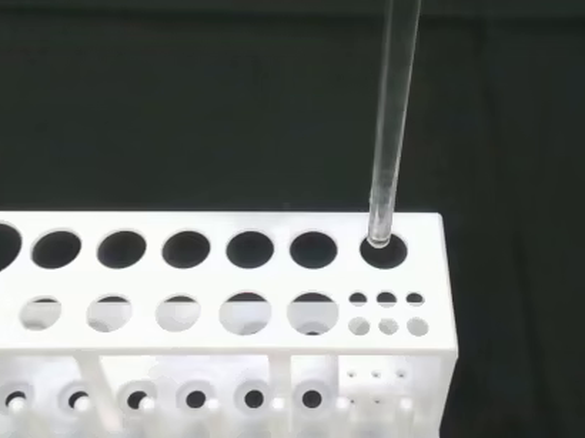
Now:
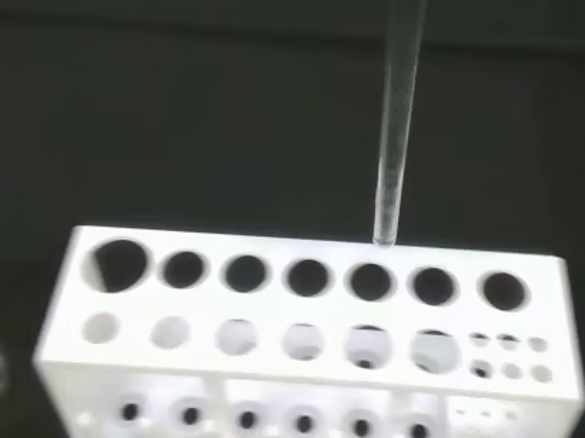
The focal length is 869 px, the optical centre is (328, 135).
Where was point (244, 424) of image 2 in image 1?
[132, 404]
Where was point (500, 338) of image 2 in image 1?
[378, 296]
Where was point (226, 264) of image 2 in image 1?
[102, 241]
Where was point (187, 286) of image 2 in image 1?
[61, 265]
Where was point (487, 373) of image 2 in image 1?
[364, 330]
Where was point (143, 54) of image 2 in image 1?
[32, 41]
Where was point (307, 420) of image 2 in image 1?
[196, 394]
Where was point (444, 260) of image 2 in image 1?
[324, 223]
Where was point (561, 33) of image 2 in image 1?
[457, 1]
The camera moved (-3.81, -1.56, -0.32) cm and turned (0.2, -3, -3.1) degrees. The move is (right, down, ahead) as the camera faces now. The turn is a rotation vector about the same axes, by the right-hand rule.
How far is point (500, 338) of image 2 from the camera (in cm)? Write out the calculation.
Match in image 1: (378, 296)
Lens distortion: small
With the camera's turn undone = (378, 296) rotated by (-0.2, 3, 3.1) degrees = (415, 304)
Disparity in x = 415 - 500 = -85 px
Pixels from centre = 415 - 328 = 87 px
Depth = (focal length * move right - pixels from centre * move ahead) / disparity = (869 * (-3.81) - 87 * (-0.32)) / (-85) = (-3310.89 - (-27.84)) / (-85) = -3283.05 / (-85) = 38.6 cm
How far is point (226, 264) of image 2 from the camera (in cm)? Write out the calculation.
Match in image 1: (102, 241)
Lens distortion: small
With the camera's turn undone = (102, 241) rotated by (-0.2, 3, 3.1) degrees = (144, 232)
Disparity in x = 144 - 226 = -82 px
Pixels from centre = 144 - 328 = -184 px
Depth = (focal length * move right - pixels from centre * move ahead) / disparity = (869 * (-3.81) - (-184) * (-0.32)) / (-82) = (-3310.89 - 58.88) / (-82) = -3369.77 / (-82) = 41.1 cm
